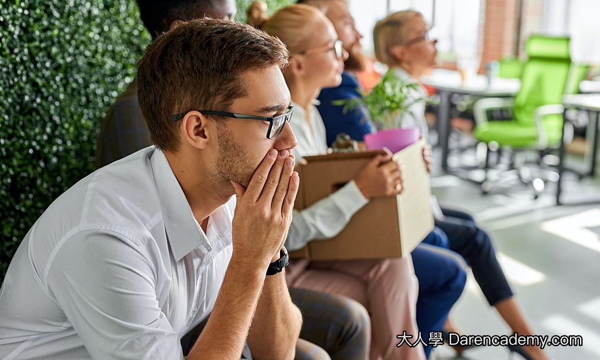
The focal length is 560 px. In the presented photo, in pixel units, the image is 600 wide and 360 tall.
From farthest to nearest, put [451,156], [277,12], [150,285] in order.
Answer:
[451,156], [277,12], [150,285]

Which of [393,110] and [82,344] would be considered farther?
[393,110]

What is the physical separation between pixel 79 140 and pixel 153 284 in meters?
1.01

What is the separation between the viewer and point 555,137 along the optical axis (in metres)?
4.62

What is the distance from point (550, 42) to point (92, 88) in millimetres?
4201

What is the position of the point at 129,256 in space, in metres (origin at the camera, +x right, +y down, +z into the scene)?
(-0.30, 0.13, 0.98)

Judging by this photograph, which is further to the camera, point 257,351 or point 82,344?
point 257,351

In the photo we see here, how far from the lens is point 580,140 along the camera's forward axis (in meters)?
5.98

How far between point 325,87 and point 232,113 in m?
1.30

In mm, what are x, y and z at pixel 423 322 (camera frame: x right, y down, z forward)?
(469, 538, 2127)

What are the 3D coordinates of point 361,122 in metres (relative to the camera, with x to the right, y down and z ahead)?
(0.24, -0.23, 2.22)

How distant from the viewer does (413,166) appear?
1.94m

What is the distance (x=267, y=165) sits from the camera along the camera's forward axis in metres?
1.12

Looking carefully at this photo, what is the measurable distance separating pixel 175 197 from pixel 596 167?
17.2 feet

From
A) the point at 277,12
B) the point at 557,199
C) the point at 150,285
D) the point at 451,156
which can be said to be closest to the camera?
the point at 150,285

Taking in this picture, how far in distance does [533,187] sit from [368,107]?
3.10 meters

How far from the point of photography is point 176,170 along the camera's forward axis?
1.15m

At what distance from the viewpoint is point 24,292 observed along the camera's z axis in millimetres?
1003

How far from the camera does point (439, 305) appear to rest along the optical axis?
2096 millimetres

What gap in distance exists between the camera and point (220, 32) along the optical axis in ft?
3.56

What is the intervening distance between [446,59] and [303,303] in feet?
24.4

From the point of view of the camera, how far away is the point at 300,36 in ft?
6.61

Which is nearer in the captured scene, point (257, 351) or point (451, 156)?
point (257, 351)
